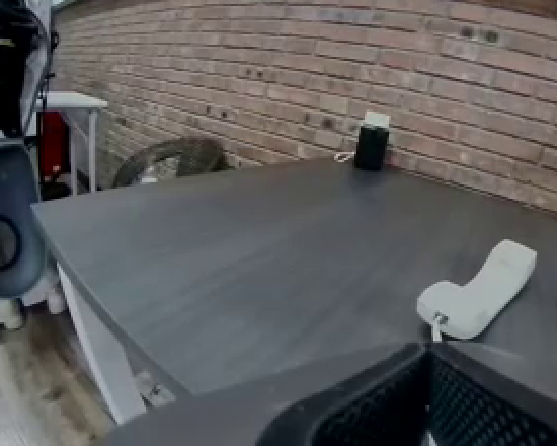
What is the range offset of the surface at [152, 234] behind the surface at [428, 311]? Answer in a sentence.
Measured from the camera, the surface at [152, 234] sits behind the surface at [428, 311] by 0.165 meters.
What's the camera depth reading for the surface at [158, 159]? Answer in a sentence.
The distance from the camera to the surface at [158, 159] is 1.356 meters.
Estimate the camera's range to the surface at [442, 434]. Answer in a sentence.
The z-distance from the camera to the surface at [442, 434] is 0.083 meters.
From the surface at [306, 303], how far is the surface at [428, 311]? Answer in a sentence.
Taking depth into account, the surface at [306, 303] and the surface at [428, 311] are 0.108 meters apart.
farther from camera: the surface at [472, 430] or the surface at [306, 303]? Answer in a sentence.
From the camera's viewpoint, the farther of the surface at [472, 430] and the surface at [306, 303] is the surface at [306, 303].
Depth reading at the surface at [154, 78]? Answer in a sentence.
The surface at [154, 78] appears at a camera distance of 1.617 meters.
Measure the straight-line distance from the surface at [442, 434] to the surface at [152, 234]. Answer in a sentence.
The segment joining the surface at [442, 434] and the surface at [152, 234] has a length of 0.343 meters.
